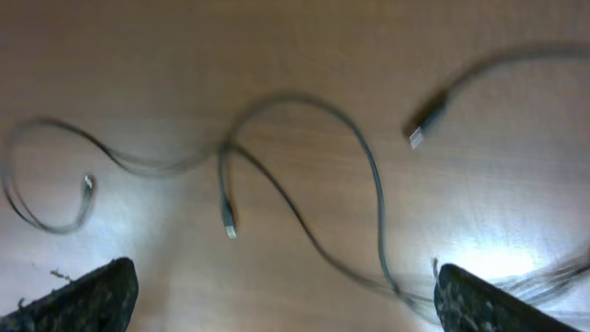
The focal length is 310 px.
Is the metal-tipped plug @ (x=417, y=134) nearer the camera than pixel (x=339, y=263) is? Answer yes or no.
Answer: Yes.
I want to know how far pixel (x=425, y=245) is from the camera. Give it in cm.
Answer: 30.7 cm.
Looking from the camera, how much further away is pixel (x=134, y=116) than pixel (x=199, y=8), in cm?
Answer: 4.5 cm.
